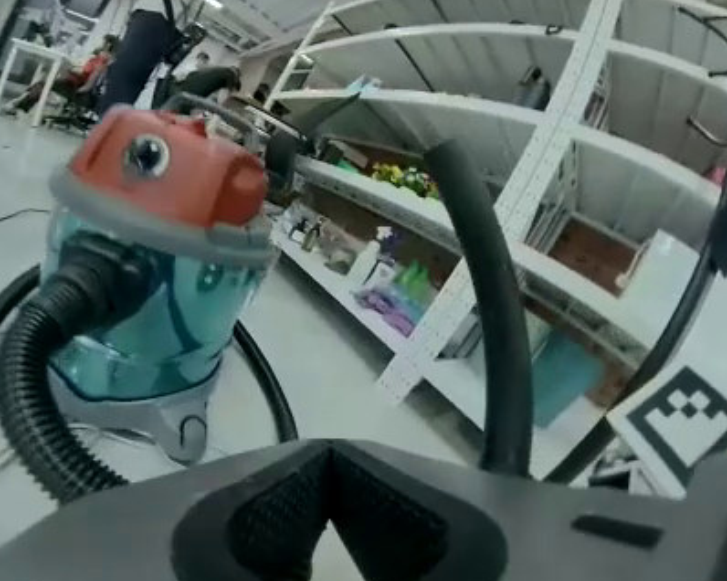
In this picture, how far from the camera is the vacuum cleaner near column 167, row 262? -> Depth: 22.3 cm.
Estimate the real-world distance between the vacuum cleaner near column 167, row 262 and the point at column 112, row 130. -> About 13.7 cm.
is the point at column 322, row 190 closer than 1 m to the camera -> No.
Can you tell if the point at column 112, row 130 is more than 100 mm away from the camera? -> Yes.
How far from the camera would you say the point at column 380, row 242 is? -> Around 118.9 cm.
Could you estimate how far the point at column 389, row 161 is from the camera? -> It's 183.4 cm away.
